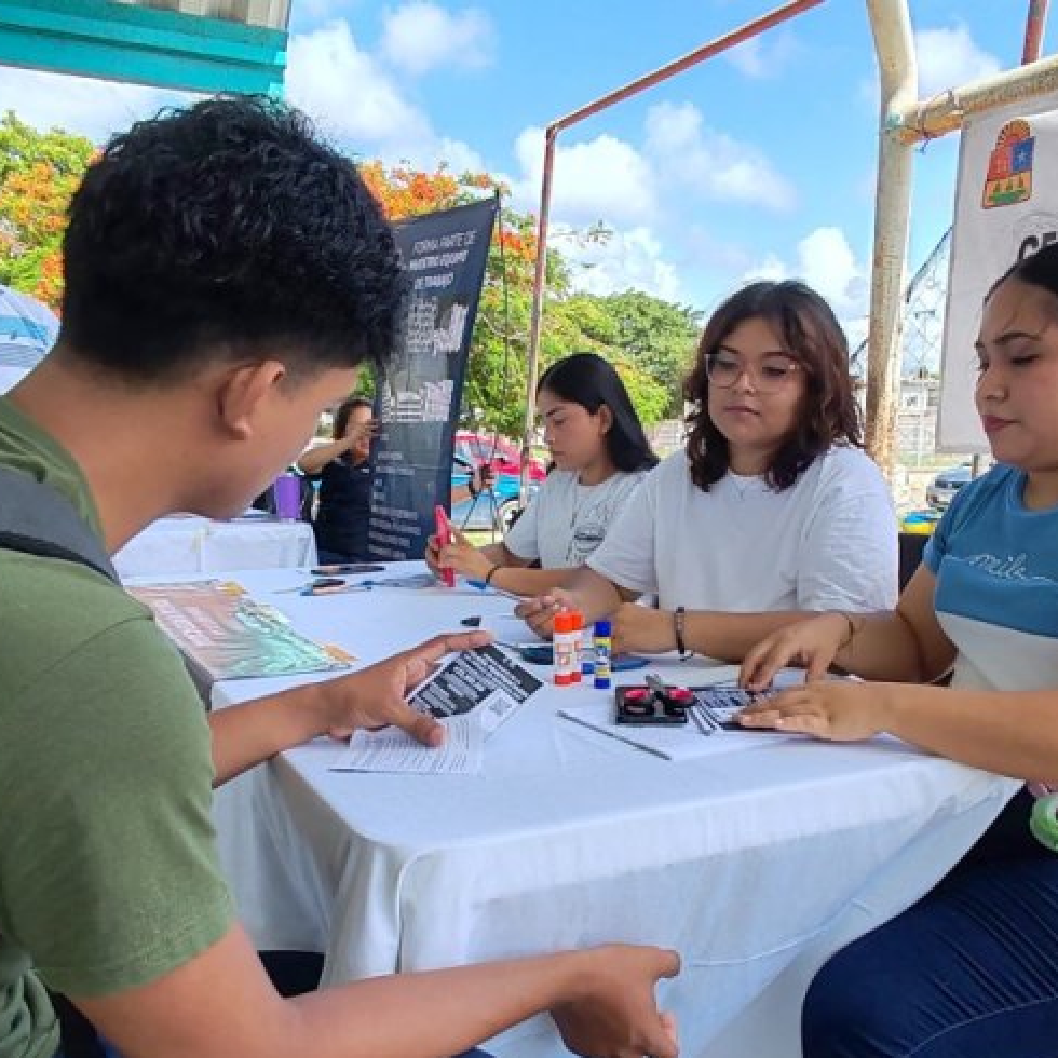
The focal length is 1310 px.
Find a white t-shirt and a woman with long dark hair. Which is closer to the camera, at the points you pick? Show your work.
White t-shirt: pixel (758, 540), depth ≈ 182.7 cm
Woman with long dark hair: pixel (1050, 702), depth ≈ 110.2 cm
Compare the depths: 110.2 < 182.7
Answer: woman with long dark hair
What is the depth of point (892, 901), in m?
1.182
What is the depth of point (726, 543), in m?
1.862
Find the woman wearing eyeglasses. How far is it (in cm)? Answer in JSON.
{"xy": [748, 495], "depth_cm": 185.4}
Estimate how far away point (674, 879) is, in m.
1.016
